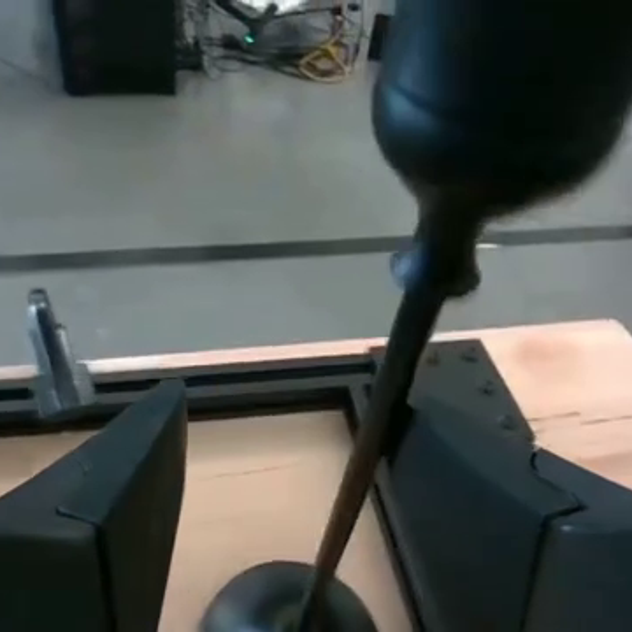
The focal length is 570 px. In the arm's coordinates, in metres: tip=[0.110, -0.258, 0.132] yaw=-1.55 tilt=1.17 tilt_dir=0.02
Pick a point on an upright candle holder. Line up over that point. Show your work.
Upright candle holder: at (420, 334)
Going straight down, the gripper lands: below the picture
Offset right in the picture ≈ 0.017 m
Offset up in the picture ≈ -0.004 m
Picture right, in the arm's axes = (cos(yaw), sin(yaw)) = (cos(-1.55), sin(-1.55)) = (0.021, -1.000)
Picture up, in the arm's axes = (-sin(yaw), cos(yaw)) = (1.000, 0.021)
Move = offset right * picture right + offset up * picture up = 0.017 * (0.021, -1.000) + (-0.004) * (1.000, 0.021) = (-0.004, -0.017) m
New position = tip + move = (0.110, -0.258) + (-0.004, -0.017) = (0.106, -0.275) m
Length of the move = sqrt((-0.004)^2 + (-0.017)^2) = 0.017 m
Lined up before the move (within 0.02 m)? 0.017 < 0.02, so yes
